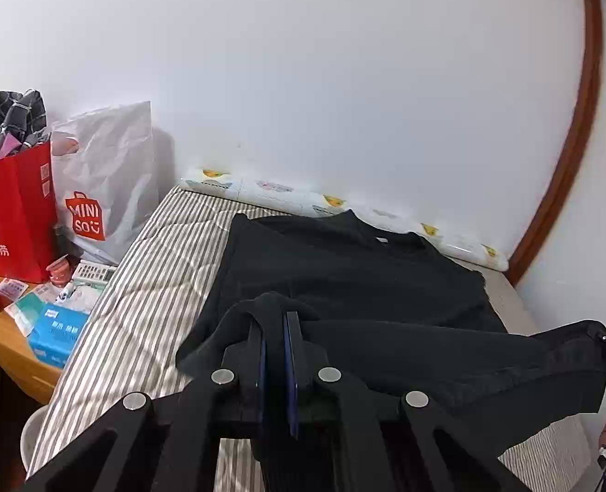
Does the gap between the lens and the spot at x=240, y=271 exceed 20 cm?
Yes
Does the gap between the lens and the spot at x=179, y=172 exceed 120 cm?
No
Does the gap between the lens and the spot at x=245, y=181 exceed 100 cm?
No
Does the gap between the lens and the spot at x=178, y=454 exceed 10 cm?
No
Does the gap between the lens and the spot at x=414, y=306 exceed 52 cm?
No
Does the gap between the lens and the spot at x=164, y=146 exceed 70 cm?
No
